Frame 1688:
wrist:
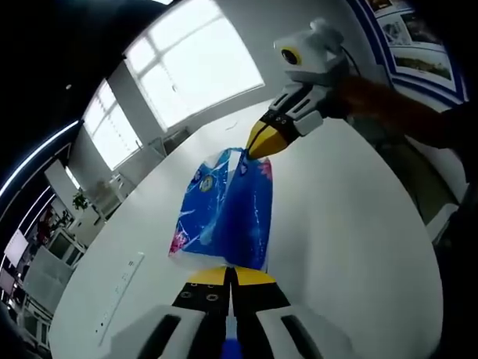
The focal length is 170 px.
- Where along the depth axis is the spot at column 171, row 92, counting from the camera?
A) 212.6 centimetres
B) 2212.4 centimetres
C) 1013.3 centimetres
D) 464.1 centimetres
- A
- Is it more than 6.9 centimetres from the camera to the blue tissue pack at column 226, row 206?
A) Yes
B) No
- A
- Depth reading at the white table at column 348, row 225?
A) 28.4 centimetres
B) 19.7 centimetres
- B
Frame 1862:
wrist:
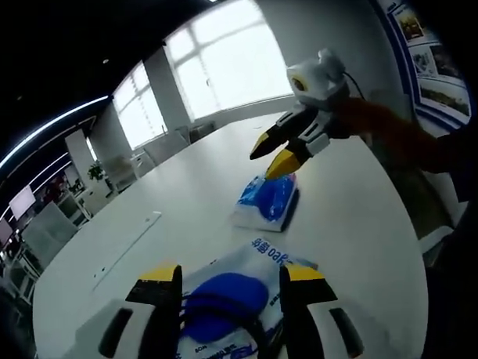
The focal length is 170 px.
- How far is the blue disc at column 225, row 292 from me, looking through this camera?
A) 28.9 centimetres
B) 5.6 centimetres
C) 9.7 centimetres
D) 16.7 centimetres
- D
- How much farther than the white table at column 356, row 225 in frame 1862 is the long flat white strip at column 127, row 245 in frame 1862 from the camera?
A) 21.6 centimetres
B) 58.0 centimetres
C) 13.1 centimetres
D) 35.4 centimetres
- C
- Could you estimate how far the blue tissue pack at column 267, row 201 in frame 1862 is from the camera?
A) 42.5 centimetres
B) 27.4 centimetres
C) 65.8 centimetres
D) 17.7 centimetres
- B
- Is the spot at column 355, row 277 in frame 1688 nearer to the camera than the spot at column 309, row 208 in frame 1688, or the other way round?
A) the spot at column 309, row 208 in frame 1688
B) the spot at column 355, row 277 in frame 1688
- B
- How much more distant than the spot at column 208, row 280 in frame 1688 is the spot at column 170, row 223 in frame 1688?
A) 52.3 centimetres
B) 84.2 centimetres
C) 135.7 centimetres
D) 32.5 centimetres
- D
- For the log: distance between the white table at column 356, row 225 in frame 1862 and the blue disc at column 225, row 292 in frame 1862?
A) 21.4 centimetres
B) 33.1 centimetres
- A
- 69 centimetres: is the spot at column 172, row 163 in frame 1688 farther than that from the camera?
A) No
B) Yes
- B
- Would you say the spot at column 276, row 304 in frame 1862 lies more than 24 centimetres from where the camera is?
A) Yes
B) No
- B
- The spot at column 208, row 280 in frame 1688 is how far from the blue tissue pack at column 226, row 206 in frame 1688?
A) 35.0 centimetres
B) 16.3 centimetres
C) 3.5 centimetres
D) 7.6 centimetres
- D
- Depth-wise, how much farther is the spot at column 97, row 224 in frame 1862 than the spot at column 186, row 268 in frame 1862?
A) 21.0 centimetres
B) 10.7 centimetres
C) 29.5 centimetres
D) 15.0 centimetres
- C
